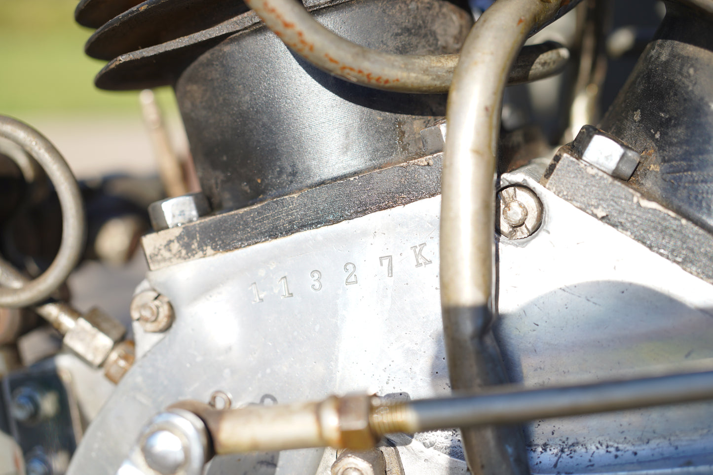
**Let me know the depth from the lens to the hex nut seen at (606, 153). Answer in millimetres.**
Somewhere near 188 mm.

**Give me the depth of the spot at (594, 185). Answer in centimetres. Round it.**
Its depth is about 19 cm.

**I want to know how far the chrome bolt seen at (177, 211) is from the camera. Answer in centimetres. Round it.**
Maybe 22 cm.

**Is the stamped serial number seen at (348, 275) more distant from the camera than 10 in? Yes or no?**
no

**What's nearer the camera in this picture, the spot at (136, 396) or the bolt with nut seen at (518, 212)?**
I'd say the bolt with nut seen at (518, 212).

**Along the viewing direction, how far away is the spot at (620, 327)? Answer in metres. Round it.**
Depth: 0.19 m.

